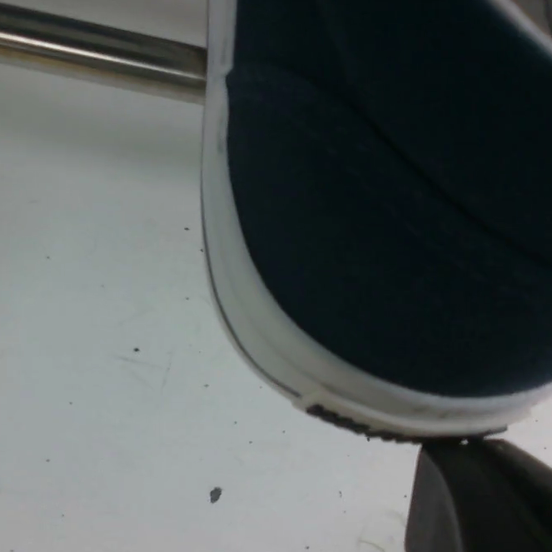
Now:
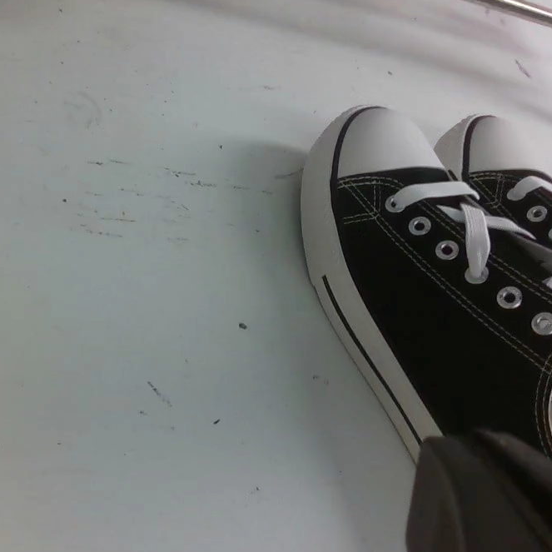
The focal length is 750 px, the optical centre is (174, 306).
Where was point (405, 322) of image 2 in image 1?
out of view
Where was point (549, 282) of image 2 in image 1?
out of view
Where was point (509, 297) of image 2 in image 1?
out of view
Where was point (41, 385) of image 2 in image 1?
out of view
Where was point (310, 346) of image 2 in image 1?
out of view
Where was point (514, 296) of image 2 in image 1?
out of view
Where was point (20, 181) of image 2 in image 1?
out of view
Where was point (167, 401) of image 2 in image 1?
out of view
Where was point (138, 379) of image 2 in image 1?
out of view
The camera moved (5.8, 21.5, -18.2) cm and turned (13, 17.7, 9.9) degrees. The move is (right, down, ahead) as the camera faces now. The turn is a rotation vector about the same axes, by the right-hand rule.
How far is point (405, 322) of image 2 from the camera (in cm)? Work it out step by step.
Match in image 1: out of view, so can't triangulate
Depth ≈ 34.2 cm
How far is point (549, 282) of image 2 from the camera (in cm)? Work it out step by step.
Match in image 1: out of view, so can't triangulate
Depth ≈ 32.3 cm
